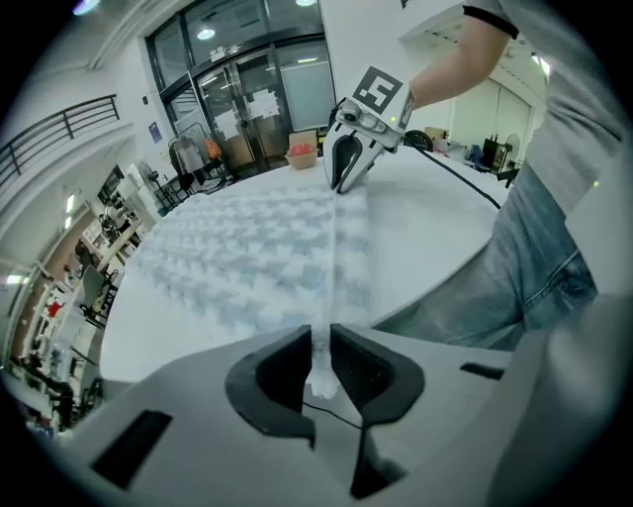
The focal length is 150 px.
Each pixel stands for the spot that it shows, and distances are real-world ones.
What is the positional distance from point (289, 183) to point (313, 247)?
274mm

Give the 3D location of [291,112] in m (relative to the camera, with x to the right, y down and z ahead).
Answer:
(-0.585, -2.929, 2.479)

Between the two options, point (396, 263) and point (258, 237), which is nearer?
point (396, 263)

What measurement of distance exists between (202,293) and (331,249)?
18.1cm

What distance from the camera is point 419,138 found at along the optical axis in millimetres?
1696

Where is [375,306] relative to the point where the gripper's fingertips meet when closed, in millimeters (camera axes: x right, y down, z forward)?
(48, 2, 28)

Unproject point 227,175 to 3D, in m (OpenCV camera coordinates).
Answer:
(-2.307, -1.903, 3.235)

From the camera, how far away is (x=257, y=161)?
10.311ft

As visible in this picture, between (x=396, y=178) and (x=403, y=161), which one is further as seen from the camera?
(x=403, y=161)

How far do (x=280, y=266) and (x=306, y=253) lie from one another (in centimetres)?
3.5

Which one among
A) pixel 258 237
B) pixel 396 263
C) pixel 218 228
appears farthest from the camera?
pixel 218 228

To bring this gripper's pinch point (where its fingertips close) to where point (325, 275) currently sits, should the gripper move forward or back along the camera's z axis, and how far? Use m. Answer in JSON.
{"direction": "forward", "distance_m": 0.051}

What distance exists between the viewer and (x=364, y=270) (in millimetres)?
160

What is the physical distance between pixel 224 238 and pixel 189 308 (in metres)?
0.130

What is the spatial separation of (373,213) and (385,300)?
0.149m

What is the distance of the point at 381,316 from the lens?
13.0 centimetres

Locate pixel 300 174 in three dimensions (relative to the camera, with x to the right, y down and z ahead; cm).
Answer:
(-5.8, -23.6, 43.5)

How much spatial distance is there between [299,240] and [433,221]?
0.215m

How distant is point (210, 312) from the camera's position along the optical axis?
0.146 m

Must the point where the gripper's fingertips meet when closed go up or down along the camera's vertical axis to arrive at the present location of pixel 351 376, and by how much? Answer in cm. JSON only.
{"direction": "down", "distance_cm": 2.0}

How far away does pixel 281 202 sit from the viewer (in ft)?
0.945

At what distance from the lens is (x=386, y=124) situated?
16.6cm

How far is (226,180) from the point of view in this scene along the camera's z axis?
10.481 feet

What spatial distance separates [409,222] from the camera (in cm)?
21.1

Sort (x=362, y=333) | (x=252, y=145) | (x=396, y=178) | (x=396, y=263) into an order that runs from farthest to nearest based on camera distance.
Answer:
(x=252, y=145)
(x=396, y=178)
(x=396, y=263)
(x=362, y=333)

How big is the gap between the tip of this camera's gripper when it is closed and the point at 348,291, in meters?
0.047

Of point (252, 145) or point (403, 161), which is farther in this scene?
point (252, 145)
